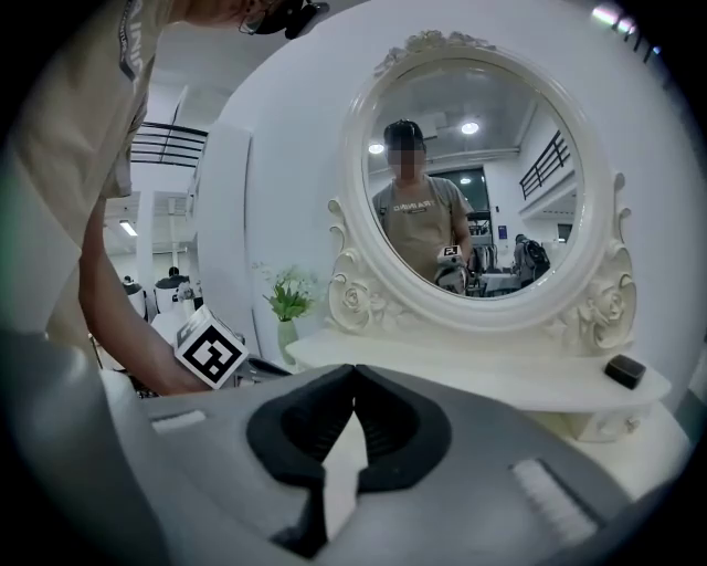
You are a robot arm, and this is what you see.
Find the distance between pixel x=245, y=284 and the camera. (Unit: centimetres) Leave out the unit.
85.1
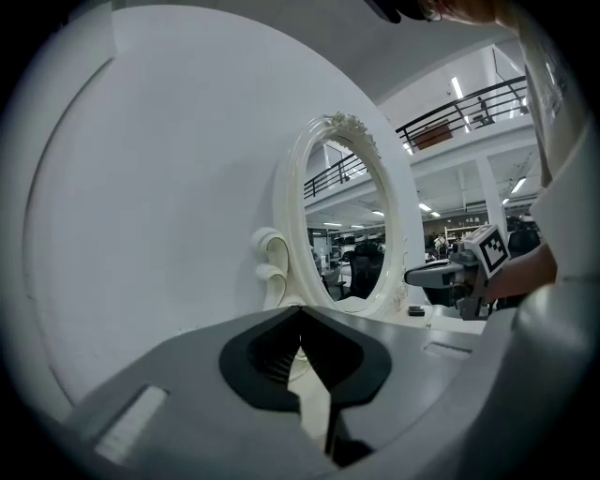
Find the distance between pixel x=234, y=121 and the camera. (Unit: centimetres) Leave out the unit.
26.6
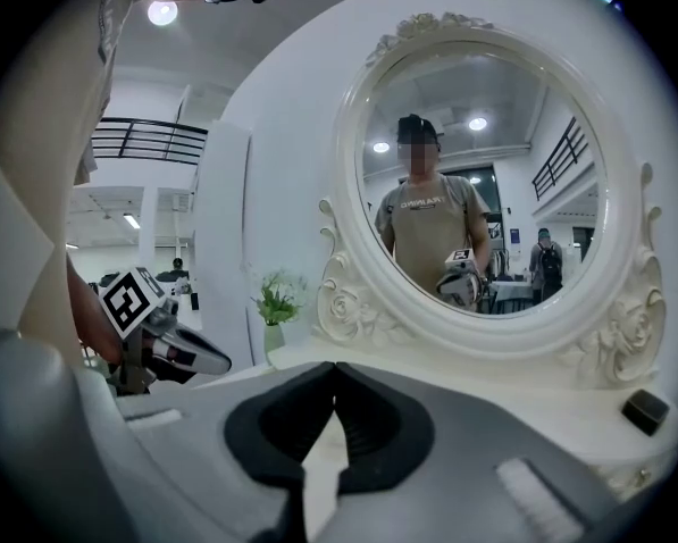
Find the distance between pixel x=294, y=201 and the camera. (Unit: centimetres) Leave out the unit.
53.0
